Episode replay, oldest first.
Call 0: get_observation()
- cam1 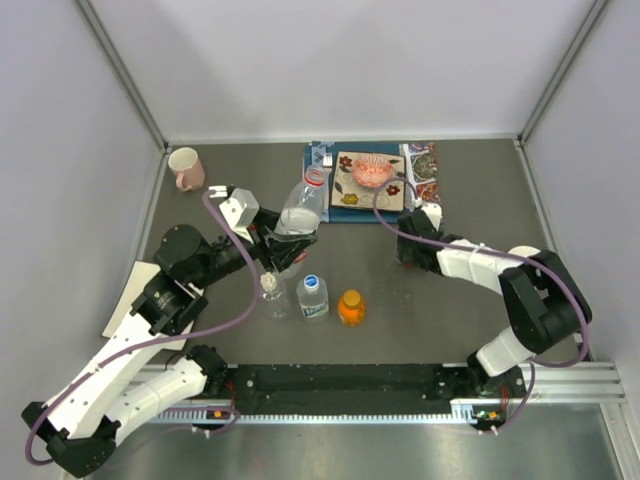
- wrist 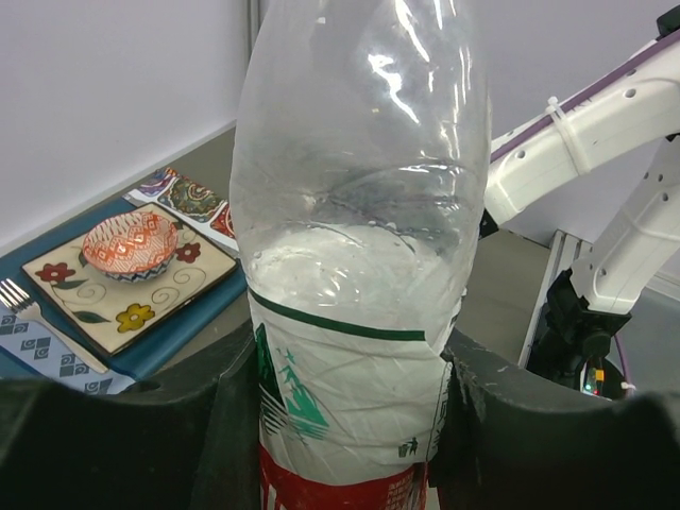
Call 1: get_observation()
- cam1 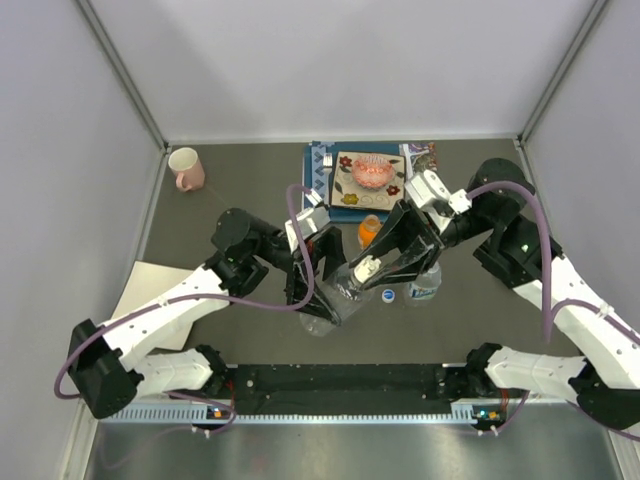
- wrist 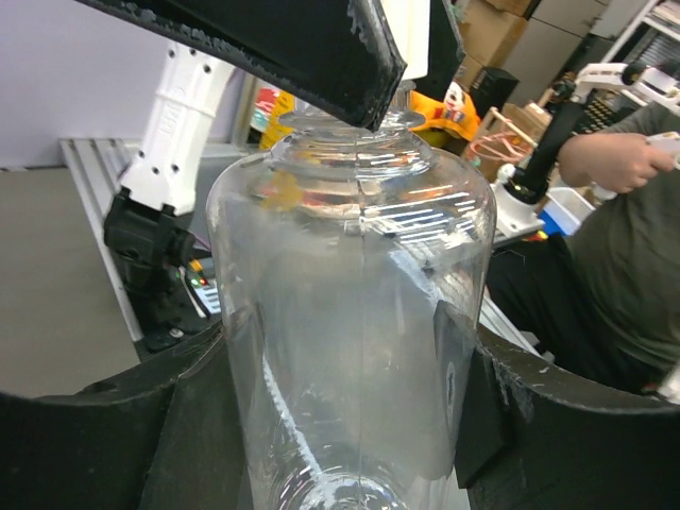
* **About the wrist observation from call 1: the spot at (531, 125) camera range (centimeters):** 244.8
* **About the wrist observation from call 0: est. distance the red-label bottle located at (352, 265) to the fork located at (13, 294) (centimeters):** 63.1
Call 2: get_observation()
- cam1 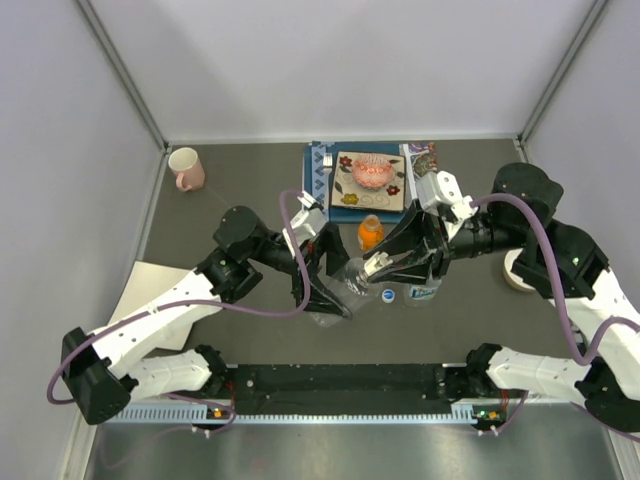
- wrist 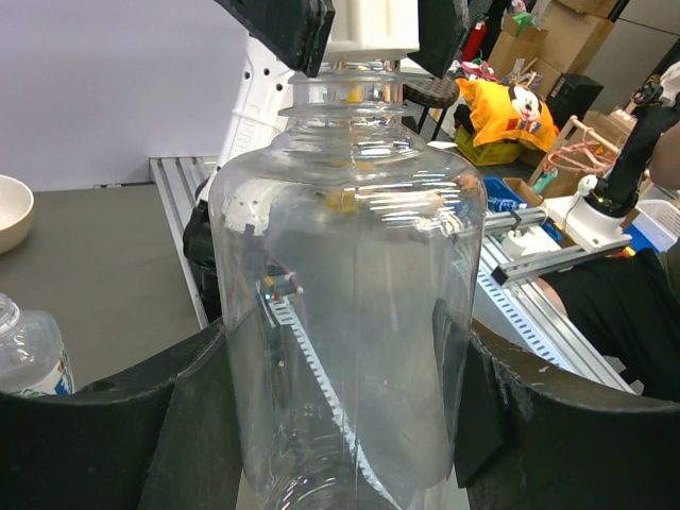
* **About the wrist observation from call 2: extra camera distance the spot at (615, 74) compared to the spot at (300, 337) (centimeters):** 306.4
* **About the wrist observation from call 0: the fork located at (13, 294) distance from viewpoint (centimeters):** 53.4
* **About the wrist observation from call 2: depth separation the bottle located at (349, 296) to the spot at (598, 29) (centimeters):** 274.2
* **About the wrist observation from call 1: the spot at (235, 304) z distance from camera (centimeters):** 8.8
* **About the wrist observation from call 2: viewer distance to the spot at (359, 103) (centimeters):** 8.5
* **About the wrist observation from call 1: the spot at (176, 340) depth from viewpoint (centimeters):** 49.7
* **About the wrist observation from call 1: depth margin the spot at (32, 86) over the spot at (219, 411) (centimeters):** 47.5
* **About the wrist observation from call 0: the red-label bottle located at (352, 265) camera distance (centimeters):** 7.9
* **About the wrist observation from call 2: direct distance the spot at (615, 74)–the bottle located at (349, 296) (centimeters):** 395.8
